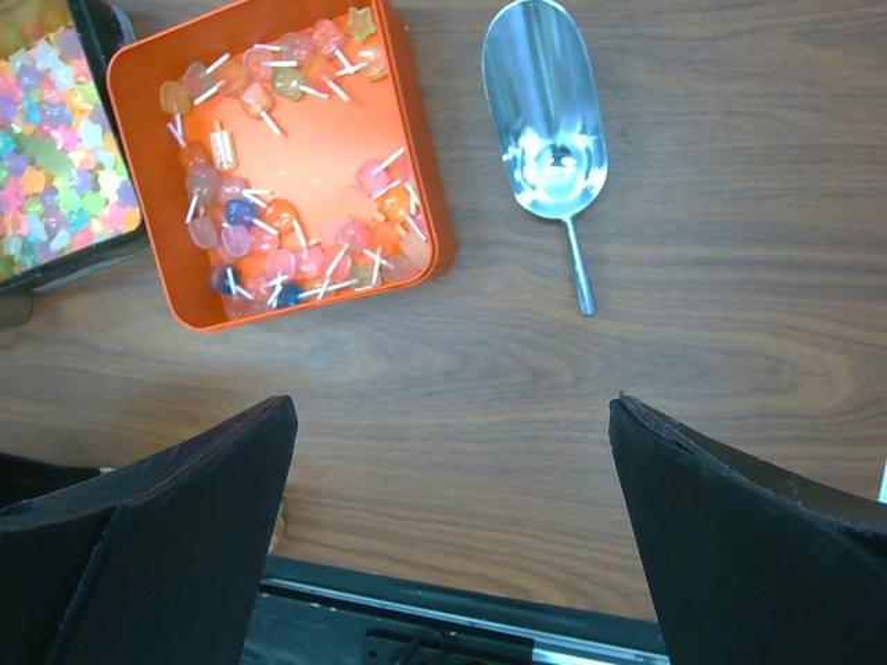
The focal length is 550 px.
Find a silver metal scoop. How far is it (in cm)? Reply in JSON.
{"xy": [545, 111], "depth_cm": 30.1}
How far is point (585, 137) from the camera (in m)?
0.31
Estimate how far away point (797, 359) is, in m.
0.34
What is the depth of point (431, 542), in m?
0.41
